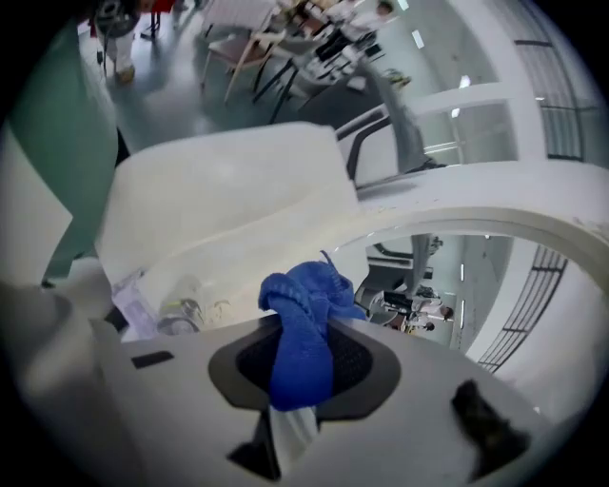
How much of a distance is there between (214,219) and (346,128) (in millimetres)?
817

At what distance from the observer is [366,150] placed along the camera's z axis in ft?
2.22

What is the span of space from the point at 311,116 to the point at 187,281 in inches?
41.96

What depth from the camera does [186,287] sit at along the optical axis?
0.759ft

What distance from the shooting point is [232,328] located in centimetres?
7.3

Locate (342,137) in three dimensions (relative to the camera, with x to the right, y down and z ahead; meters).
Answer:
(0.204, -0.621, 0.709)

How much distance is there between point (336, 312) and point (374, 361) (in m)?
0.05

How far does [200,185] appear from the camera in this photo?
0.28 metres

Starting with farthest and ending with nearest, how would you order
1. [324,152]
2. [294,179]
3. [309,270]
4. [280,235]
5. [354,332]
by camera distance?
[324,152] → [294,179] → [280,235] → [309,270] → [354,332]

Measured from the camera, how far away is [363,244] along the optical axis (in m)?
0.36

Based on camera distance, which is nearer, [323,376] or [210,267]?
[323,376]

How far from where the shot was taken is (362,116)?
0.57 metres

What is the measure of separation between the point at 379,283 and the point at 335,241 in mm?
946

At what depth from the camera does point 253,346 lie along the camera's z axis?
0.06 meters

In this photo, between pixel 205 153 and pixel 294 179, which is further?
pixel 294 179

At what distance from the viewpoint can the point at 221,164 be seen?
31.4 centimetres

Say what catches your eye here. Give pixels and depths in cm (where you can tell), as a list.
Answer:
- bunched blue cloth (305, 320): 8.7 cm
- mirror (451, 284)

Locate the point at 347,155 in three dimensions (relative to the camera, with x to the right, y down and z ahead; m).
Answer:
(0.242, -0.527, 0.756)
